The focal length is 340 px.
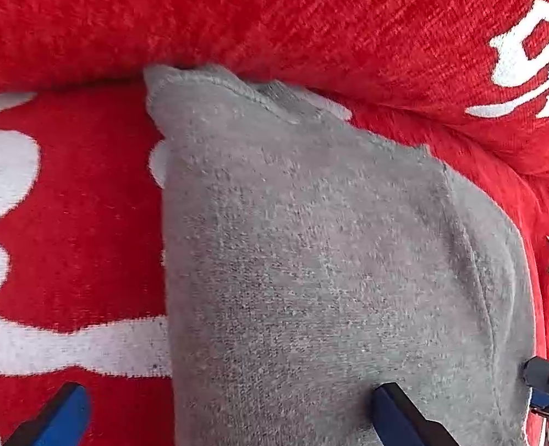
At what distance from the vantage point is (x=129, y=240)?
0.482 ft

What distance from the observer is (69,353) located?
11.7 centimetres

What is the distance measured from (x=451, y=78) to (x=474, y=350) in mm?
142

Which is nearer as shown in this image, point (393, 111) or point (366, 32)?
point (366, 32)

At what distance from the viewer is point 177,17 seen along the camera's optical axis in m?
0.110

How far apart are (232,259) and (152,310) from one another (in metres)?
0.056

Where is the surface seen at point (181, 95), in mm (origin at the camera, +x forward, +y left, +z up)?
(133, 37, 55)

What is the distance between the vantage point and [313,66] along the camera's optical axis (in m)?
0.158

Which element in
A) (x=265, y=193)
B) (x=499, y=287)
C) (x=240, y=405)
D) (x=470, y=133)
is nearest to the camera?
(x=240, y=405)

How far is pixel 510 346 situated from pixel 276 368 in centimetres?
15.3

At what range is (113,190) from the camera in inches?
6.04

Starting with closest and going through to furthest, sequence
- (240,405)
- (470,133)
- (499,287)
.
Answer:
(240,405) < (499,287) < (470,133)

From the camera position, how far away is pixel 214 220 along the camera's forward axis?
112 millimetres

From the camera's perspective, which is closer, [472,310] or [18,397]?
[18,397]

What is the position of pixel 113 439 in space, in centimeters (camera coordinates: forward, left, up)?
(10.8, 6.6, -8.8)

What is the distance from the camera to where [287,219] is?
12.1 centimetres

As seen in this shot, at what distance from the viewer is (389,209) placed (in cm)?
15.4

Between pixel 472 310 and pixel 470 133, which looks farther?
pixel 470 133

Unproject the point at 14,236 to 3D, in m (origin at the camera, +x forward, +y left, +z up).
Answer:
(0.128, 0.123, -0.001)

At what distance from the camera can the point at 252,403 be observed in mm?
90

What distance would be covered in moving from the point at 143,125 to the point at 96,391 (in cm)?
13.7

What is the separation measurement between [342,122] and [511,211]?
9.35 inches

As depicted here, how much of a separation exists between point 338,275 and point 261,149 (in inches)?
2.23
